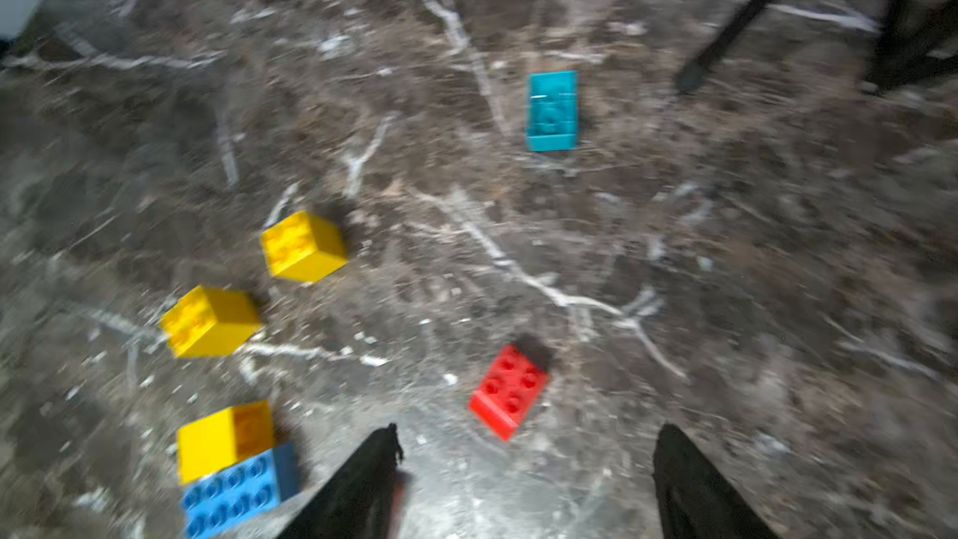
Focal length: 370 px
Ranked by vertical place in the image, with rank 1 nearest the top edge, which of the blue brick @ 245,490 or the yellow lego brick @ 303,247 has the higher-numbered rank?
the blue brick
Relative to the blue brick @ 245,490, is a rightward gripper move in the camera view a move toward or away from it?
away from
Suppose the image is cut in two down the middle and only the right piece is saved. Is the yellow lego brick @ 303,247 in the saved piece?
no
